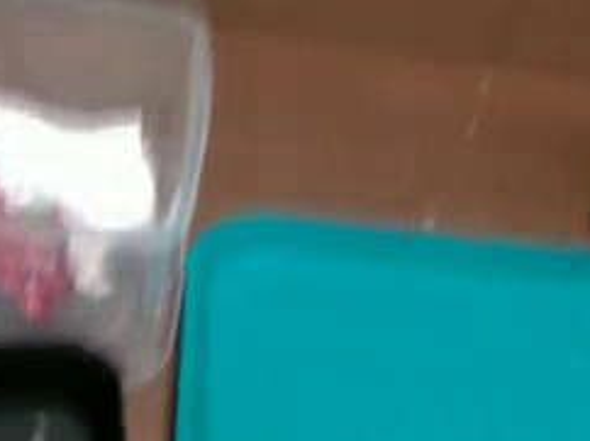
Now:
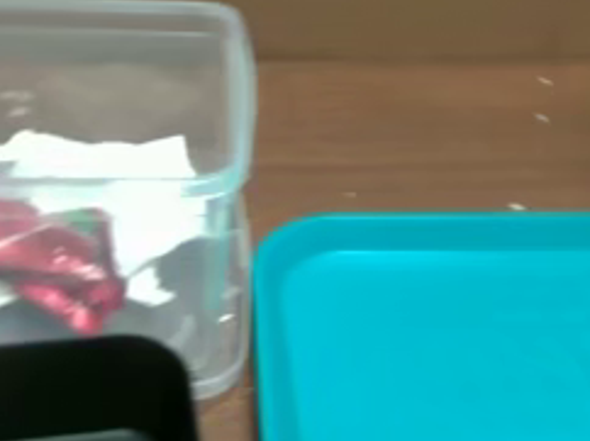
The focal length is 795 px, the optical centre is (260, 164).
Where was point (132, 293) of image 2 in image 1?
[79, 286]
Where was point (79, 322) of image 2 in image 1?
[29, 309]
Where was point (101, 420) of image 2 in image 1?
[41, 403]
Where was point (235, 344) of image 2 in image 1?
[164, 338]
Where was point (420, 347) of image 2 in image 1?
[320, 354]
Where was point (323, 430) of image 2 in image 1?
[226, 424]
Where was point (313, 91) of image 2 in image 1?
[267, 70]
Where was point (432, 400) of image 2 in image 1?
[321, 406]
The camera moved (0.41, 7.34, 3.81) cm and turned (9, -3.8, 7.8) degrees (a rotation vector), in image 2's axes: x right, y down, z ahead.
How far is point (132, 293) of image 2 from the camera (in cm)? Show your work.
Same point in image 1: (79, 286)
Lens distortion: small
Without the rotation = (79, 286) rotated by (-9, 3.8, -7.8) degrees = (155, 436)
Shift in y = 436 - 293 = 143 px
Pixels from centre = 436 - 164 = 272 px
Depth = (focal length * move down - pixels from centre * move ahead) / shift = (795 * 7.34 - 272 * 3.81) / 143 = (5835.3 - 1036.32) / 143 = 4798.98 / 143 = 33.6 cm
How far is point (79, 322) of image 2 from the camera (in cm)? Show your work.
Same point in image 1: (29, 309)
Lens distortion: small
Without the rotation = (29, 309) rotated by (-9, 3.8, -7.8) degrees = (107, 467)
Shift in y = 467 - 322 = 145 px
Pixels from centre = 467 - 164 = 303 px
Depth = (focal length * move down - pixels from centre * move ahead) / shift = (795 * 7.34 - 303 * 3.81) / 145 = (5835.3 - 1154.43) / 145 = 4680.87 / 145 = 32.3 cm
